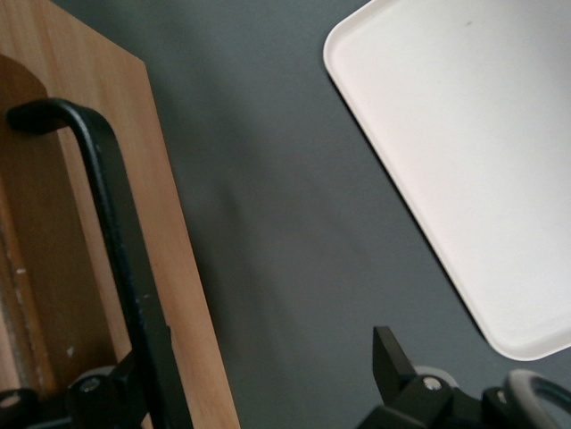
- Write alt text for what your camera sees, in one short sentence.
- A white tray with rounded corners and a wooden object lie on a grey surface, with black gripper parts at the bottom edge.
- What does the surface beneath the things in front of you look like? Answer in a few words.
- A plain, dark grey surface
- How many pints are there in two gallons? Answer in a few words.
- 16 pints
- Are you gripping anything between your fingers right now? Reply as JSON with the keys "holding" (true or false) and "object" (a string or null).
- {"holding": false, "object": null}
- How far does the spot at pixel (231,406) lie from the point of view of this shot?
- 22.0 cm.
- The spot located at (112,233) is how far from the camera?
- 10.5 cm.
